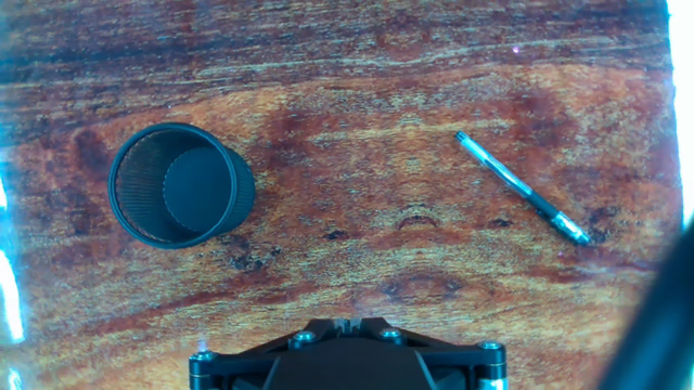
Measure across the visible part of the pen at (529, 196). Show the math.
Real size ~ 15.0 cm
Endpoints: (456, 135), (585, 243)
Apparent size = sqrt((585 - 456)**2 + (243 - 135)**2) = 168 px
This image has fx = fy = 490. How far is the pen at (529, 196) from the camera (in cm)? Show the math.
Depth = focal length * real size / apparent size = 490 * 15.0 / 168 = 43.8 cm
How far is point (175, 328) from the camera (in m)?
0.449
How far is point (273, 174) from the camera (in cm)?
45.0
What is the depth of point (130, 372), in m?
0.449
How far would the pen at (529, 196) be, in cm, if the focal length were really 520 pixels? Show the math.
Depth = focal length * real size / apparent size = 520 * 15.0 / 168 = 46.4 cm
